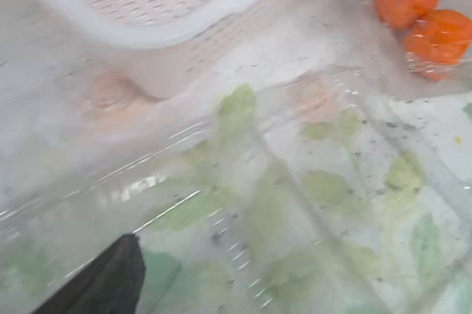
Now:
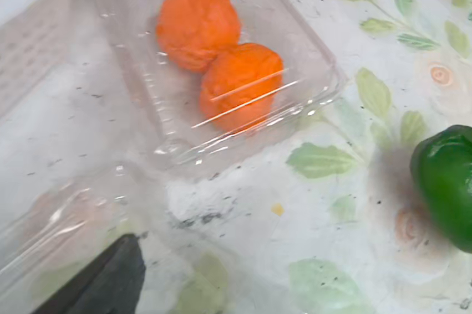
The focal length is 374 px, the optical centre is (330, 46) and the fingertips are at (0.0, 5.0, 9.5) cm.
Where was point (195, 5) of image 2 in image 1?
out of view
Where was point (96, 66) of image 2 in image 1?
[323, 4]
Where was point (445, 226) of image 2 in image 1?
out of view
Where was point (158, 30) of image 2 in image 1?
out of view
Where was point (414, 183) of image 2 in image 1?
out of view
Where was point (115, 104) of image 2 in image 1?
[339, 33]
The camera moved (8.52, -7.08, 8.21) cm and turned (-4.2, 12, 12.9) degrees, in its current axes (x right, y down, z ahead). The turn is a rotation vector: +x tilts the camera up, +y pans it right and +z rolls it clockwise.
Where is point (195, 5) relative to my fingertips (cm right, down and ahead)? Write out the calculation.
Same point in image 1: out of view, so can't triangulate
Estimated depth ≈ 28.2 cm
Right of the camera ≈ -10.2 cm
Down from the camera ≈ -2.8 cm
From the fingertips = (right, down, depth) - fingertips = (-10.2, -2.8, 28.2) - (0.0, 5.0, 9.5) = (-10.2, -7.8, 18.7) cm
If I closed now, would that point be between the fingertips? no
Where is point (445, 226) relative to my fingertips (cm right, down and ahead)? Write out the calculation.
Same point in image 1: out of view, so can't triangulate
Estimated depth ≈ 23.2 cm
Right of the camera ≈ 7.1 cm
Down from the camera ≈ 10.5 cm
From the fingertips = (right, down, depth) - fingertips = (7.1, 10.5, 23.2) - (0.0, 5.0, 9.5) = (7.1, 5.5, 13.7) cm
If I closed now, would that point be between the fingertips? no
